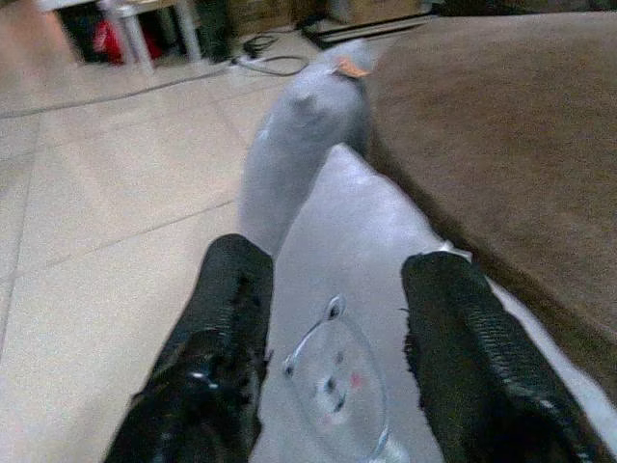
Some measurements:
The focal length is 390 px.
<question>does the camera sit more than 500 mm from point (x=342, y=257)
Options: Yes | No</question>
<answer>No</answer>
<question>does the camera sit more than 500 mm from point (x=3, y=259)
Options: Yes | No</question>
<answer>Yes</answer>
<question>does the camera sit more than 80 mm from point (x=492, y=356)
Options: No | Yes</question>
<answer>No</answer>
